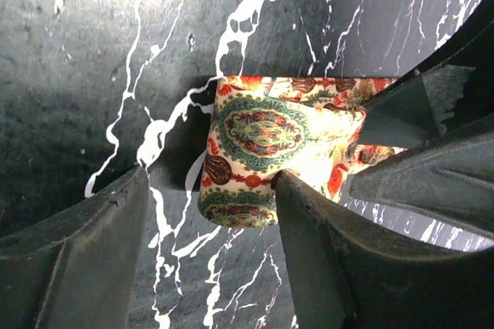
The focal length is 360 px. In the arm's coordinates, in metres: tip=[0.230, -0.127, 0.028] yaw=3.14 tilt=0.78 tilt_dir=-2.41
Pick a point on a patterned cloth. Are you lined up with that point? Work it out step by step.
Patterned cloth: at (287, 120)
Where the gripper would land if it went straight down: (209, 175)
Gap right in the image ≈ 0.022 m
Gap up in the image ≈ 0.025 m
Image right, in the arm's axes = (cos(yaw), sin(yaw)) = (cos(3.14), sin(3.14)) = (-1.000, 0.002)
Image up, in the arm's axes = (-sin(yaw), cos(yaw)) = (-0.002, -1.000)
Move = gap right × image right + gap up × image up = 0.022 × (-1.000, 0.002) + 0.025 × (-0.002, -1.000) = (-0.022, -0.025) m
Target = tip + move = (0.230, -0.127) + (-0.022, -0.025) = (0.208, -0.152) m
Distance to move = √((-0.022)² + (-0.025)²) = 0.033 m
Lined up (within 0.02 m)? 0.033 ≥ 0.02, so no
